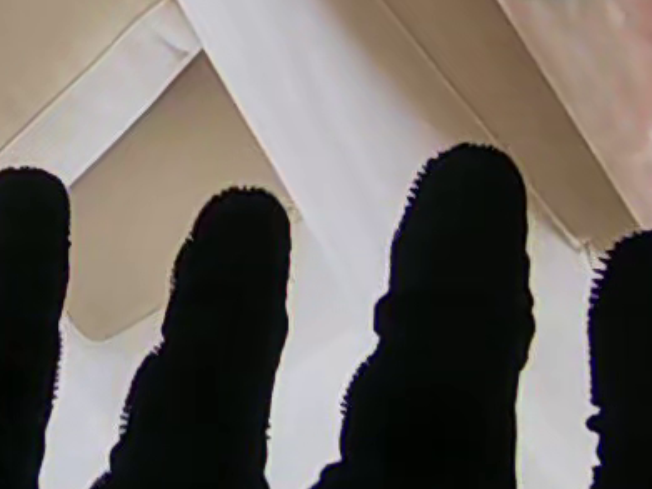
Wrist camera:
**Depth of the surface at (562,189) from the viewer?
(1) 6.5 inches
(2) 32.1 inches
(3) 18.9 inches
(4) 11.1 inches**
3

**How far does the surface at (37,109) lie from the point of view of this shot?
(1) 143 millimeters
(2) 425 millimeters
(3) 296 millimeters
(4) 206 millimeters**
2

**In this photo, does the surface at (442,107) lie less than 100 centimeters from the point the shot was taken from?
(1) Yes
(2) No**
1

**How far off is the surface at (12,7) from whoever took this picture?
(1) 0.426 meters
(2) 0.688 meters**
1

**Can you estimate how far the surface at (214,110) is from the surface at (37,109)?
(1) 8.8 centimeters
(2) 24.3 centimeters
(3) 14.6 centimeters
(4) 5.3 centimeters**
1

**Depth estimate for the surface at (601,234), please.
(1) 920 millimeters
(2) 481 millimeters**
2

